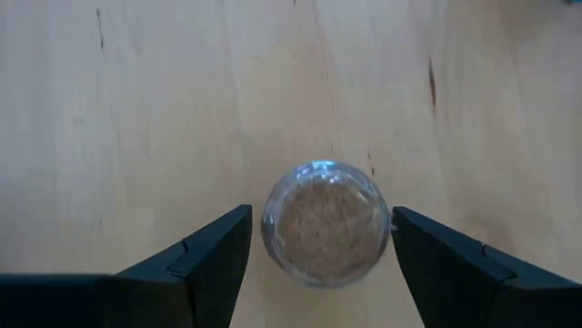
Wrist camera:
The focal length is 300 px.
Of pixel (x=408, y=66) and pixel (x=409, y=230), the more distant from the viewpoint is pixel (x=408, y=66).
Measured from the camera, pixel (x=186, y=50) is 6 in away.
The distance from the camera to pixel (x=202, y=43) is 6 in.
